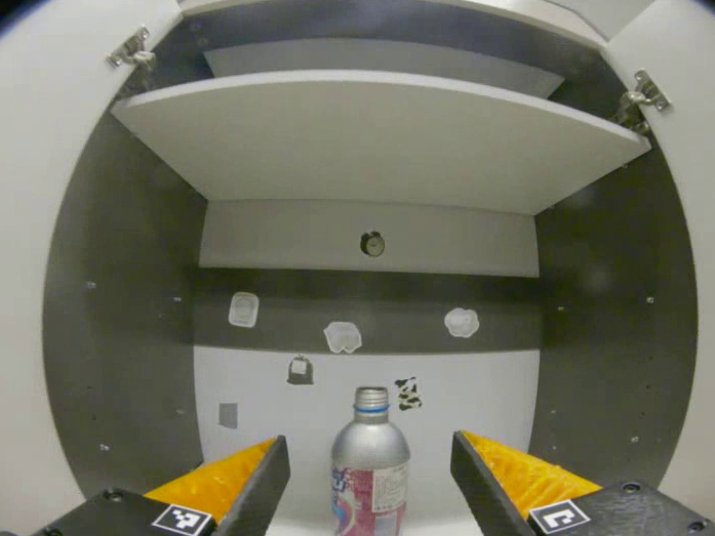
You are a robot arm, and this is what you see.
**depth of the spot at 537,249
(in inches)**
17.3

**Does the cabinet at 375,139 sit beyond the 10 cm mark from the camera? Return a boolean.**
true

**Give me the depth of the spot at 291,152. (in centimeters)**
30.3

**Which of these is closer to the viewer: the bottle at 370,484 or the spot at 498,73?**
bottle at 370,484

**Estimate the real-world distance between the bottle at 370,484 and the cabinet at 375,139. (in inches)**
12.6

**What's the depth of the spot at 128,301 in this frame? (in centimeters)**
24.6

